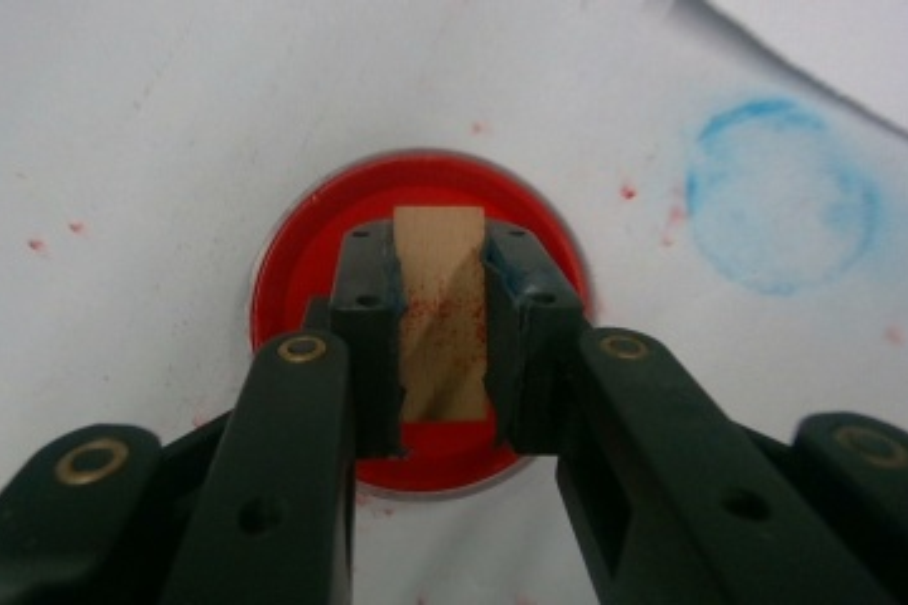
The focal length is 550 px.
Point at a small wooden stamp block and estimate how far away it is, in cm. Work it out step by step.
Location: (442, 313)
Endpoints: (439, 206), (445, 421)
Size in pixels = √((445 − 439)² + (421 − 206)²) = 215 px
Physical size ≈ 4.0 cm
Distance from the camera = focal length × physical size ÷ size in pixels = 550 × 4.0 ÷ 215 = 10.2 cm
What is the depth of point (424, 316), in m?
0.103
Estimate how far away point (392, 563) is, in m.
0.131
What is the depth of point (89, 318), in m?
0.142
